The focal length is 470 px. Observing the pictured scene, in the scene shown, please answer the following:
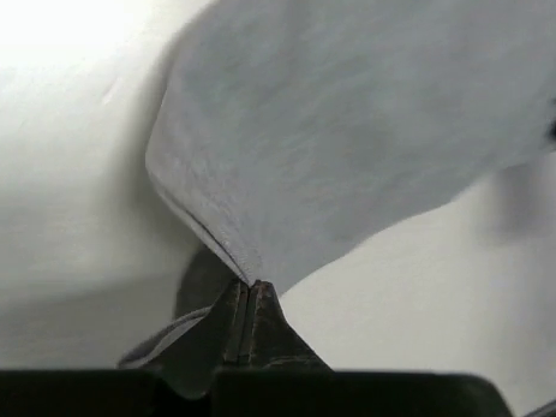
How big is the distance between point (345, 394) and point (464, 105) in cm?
25.3

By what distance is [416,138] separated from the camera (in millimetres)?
247

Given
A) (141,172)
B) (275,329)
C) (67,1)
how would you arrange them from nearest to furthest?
1. (275,329)
2. (67,1)
3. (141,172)

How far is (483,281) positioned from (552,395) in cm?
18.8

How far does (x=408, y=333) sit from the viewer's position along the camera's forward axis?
30.2 centimetres

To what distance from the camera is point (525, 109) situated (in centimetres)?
27.3

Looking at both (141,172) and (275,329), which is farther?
(141,172)

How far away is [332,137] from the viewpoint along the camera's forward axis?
22.6 centimetres

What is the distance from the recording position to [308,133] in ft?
0.72

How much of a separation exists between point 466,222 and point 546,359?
19.3 centimetres

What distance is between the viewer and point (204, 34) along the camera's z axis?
18.9cm

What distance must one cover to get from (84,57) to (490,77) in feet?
0.68

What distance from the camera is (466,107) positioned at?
258 mm

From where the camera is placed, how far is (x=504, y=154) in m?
0.28

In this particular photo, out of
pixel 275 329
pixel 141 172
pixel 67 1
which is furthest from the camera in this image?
pixel 141 172

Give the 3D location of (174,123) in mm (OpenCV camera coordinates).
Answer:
(-41, -34, 189)

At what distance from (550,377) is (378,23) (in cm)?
36.2

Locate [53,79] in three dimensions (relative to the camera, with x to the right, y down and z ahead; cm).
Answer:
(-8.1, -4.7, 17.1)

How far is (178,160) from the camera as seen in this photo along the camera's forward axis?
0.626 ft

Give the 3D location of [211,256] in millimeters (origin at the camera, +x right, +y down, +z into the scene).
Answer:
(-31, 22, 218)

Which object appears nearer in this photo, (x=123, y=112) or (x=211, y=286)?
(x=123, y=112)

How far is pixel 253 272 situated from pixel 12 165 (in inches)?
4.18

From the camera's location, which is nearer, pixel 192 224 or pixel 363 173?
pixel 192 224
